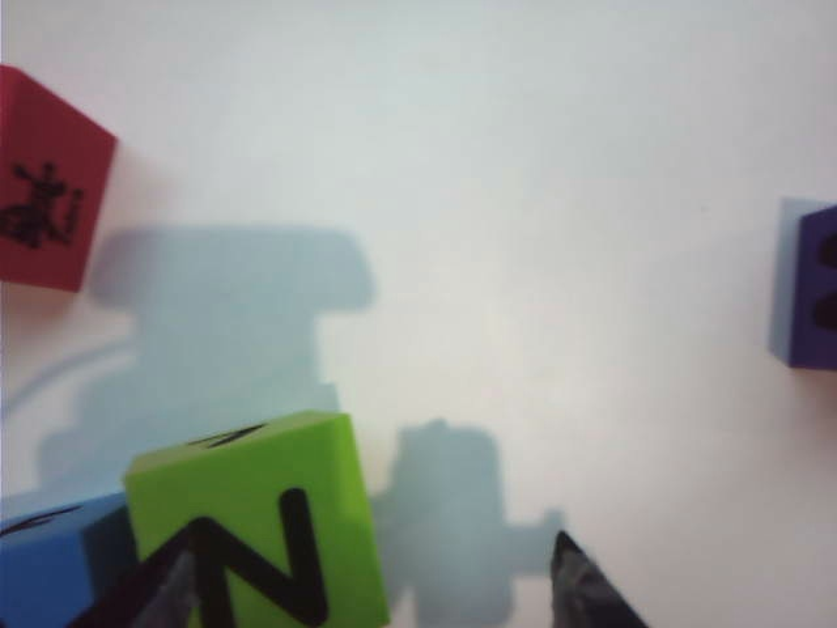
The remaining forward travel before the fingers are even with the blue block located at (815, 295) is 4 inches.
Seen from the wrist camera, the blue block located at (815, 295) is offset from the fingertips by 5 inches to the right.
